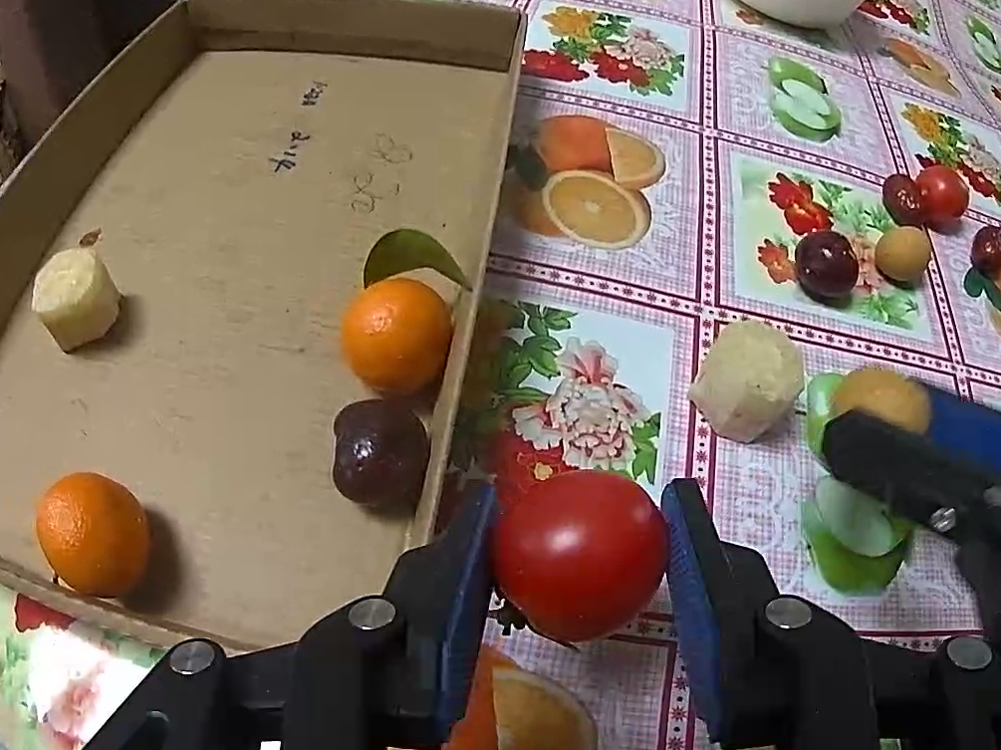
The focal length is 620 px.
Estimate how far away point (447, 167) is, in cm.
25.0
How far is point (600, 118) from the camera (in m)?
0.296
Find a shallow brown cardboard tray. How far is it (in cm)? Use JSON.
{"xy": [235, 226], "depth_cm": 21.4}
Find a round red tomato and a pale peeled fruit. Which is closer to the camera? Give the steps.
Round red tomato: pixel (584, 546), depth ≈ 10.1 cm
Pale peeled fruit: pixel (749, 379), depth ≈ 18.0 cm
Compare the depths: 10.1 < 18.0
Answer: round red tomato
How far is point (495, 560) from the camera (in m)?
0.107
